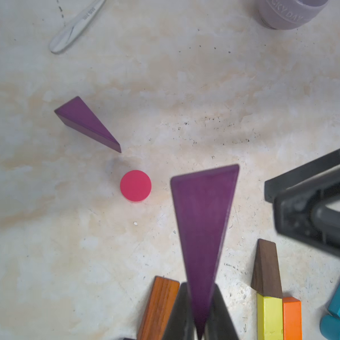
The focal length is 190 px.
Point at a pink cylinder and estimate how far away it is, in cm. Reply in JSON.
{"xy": [135, 185], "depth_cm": 18.7}
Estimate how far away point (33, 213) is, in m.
0.18
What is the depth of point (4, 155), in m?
0.18
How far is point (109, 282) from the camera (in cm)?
19.5
